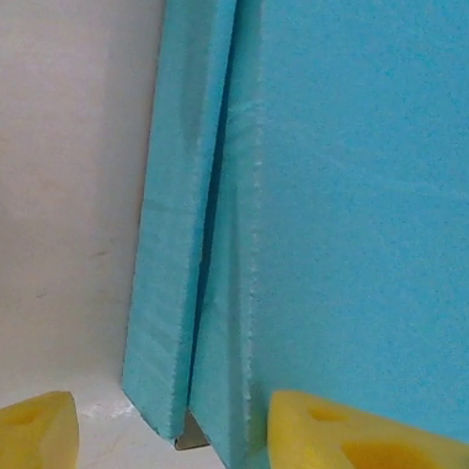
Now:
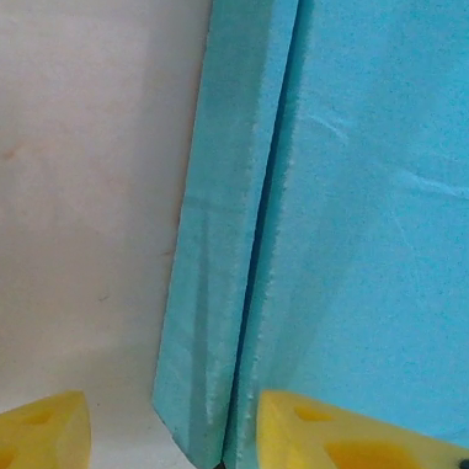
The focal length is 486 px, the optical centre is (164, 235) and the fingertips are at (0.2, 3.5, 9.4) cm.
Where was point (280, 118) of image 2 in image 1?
[222, 129]
